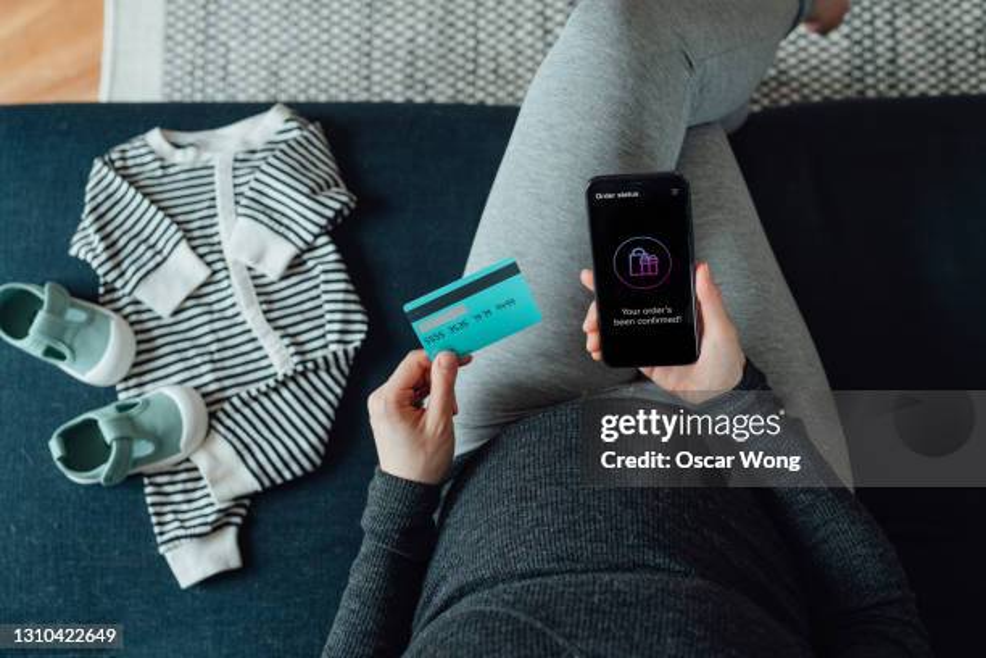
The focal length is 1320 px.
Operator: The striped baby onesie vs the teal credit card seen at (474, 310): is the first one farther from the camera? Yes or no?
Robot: Yes.
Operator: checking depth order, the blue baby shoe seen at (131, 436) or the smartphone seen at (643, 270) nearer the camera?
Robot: It looks like the smartphone is nearer.
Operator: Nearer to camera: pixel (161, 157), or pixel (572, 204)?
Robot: Pixel (572, 204) is in front.
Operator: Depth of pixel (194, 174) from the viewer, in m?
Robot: 1.16 meters.
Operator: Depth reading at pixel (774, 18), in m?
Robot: 1.08 meters.
